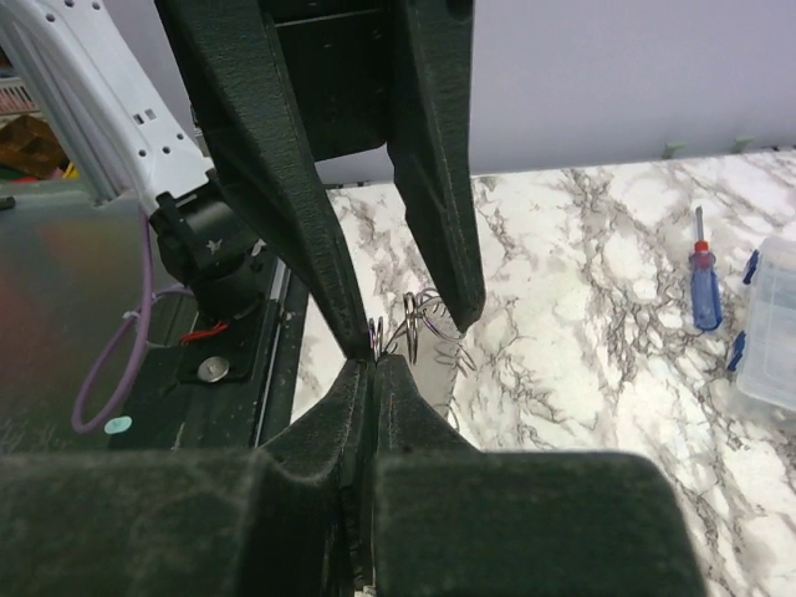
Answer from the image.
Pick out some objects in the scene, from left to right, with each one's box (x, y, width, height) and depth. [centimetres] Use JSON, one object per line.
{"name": "blue screwdriver", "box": [689, 206, 34, 125], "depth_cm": 45.0}
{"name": "clear plastic box", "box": [728, 238, 68, 192], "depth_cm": 37.5}

